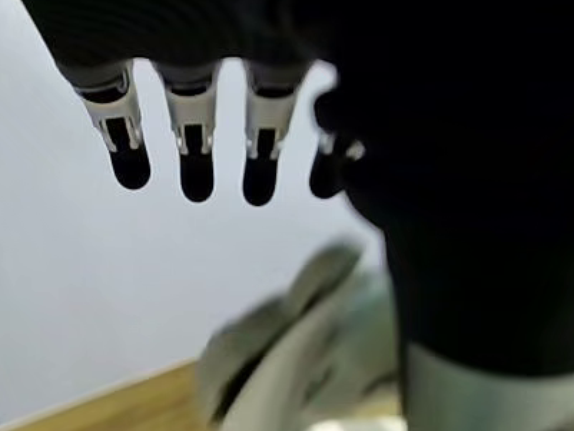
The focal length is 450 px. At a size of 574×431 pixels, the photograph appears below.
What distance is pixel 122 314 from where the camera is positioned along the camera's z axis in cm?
20.5

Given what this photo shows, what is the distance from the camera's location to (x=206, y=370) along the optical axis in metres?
0.129

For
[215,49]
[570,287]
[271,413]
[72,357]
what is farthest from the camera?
[72,357]

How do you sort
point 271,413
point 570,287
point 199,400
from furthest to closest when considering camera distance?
point 199,400 → point 271,413 → point 570,287

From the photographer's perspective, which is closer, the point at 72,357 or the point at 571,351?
the point at 571,351

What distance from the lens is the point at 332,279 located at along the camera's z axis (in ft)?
0.384

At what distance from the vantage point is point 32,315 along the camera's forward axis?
19.9 centimetres

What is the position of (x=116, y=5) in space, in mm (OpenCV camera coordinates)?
(-25, -31, 69)

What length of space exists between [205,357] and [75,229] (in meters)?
0.125

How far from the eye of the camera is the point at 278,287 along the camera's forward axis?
0.731 ft

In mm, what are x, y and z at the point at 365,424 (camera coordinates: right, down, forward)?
(23, 60, 124)

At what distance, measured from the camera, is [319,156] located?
5.14 inches

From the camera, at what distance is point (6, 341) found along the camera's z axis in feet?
0.637

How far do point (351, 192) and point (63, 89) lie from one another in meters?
0.225

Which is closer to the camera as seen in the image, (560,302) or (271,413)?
(560,302)

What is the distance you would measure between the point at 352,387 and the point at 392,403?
1.4cm

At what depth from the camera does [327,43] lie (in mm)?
65

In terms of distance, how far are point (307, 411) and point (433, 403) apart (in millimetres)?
57

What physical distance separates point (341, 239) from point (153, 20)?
0.179 m

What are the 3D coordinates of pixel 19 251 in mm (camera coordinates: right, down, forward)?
(-129, 17, 210)

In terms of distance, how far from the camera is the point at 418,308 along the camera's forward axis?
67 millimetres

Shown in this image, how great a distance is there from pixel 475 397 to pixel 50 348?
0.627ft

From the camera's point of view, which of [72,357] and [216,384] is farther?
[72,357]
